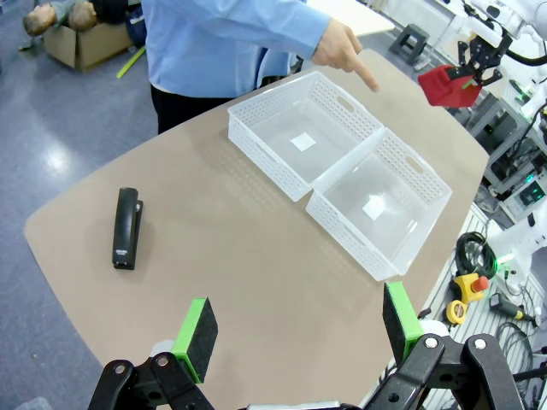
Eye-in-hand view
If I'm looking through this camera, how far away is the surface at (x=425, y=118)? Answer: The surface at (x=425, y=118) sits about 88.0cm away.
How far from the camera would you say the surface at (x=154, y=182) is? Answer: It's roughly 51.6cm from the lens.
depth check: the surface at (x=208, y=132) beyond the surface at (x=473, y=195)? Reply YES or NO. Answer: NO
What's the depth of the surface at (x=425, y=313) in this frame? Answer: It's 67.7cm away.
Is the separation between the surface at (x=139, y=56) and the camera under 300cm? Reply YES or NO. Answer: YES
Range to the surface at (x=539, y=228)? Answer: 66.2cm from the camera.
